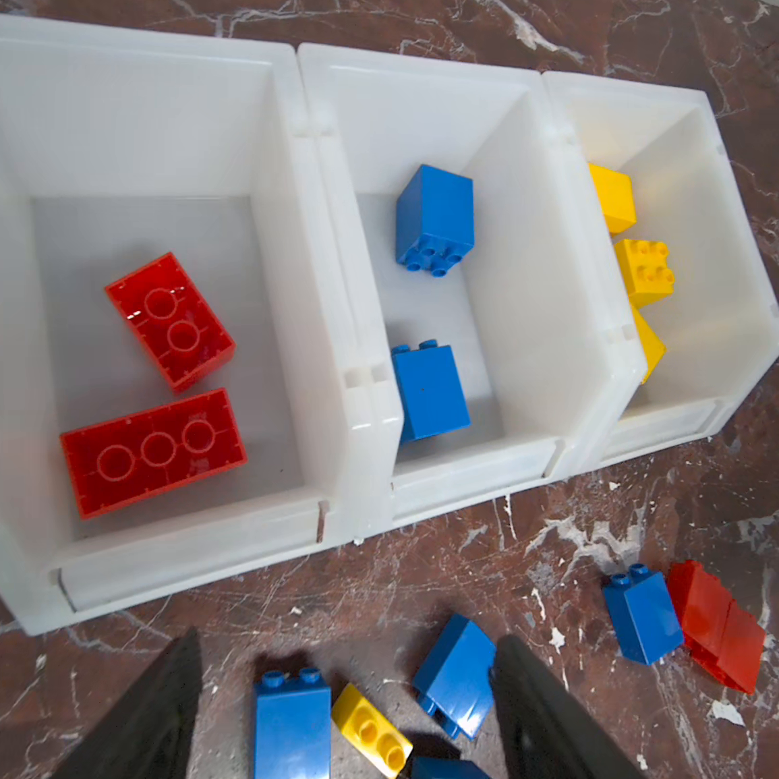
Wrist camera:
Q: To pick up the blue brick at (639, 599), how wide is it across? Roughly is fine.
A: 4 centimeters
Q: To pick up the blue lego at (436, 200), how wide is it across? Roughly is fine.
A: 4 centimeters
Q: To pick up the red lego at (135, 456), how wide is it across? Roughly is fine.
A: 3 centimeters
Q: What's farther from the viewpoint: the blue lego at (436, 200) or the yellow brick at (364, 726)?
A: the blue lego
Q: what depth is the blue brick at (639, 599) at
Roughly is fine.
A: 25 centimeters
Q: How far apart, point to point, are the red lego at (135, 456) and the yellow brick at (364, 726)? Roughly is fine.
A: 14 centimeters
